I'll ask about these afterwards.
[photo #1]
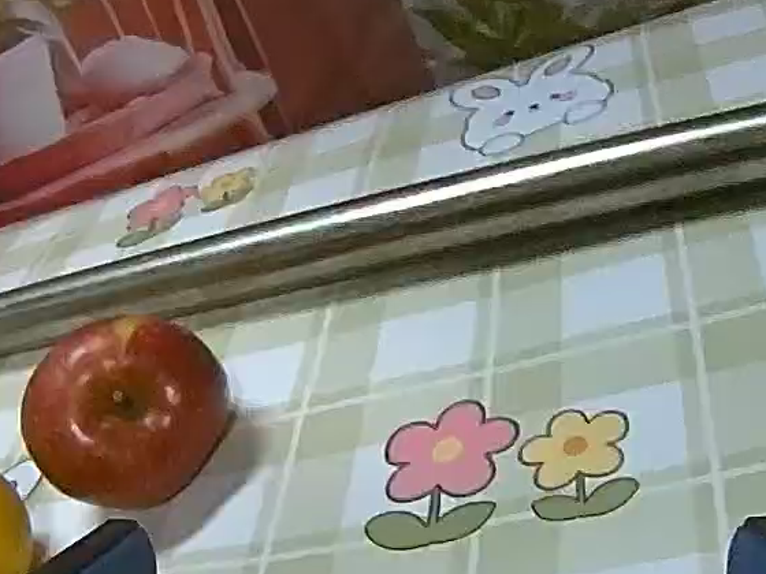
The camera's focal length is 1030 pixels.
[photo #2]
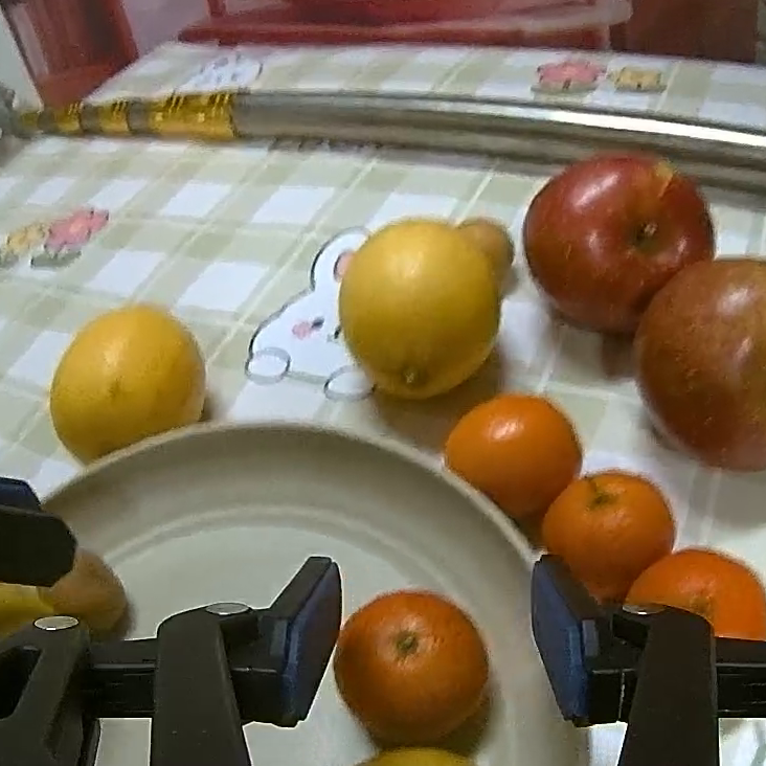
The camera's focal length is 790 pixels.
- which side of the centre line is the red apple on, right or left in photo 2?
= right
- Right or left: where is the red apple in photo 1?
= left
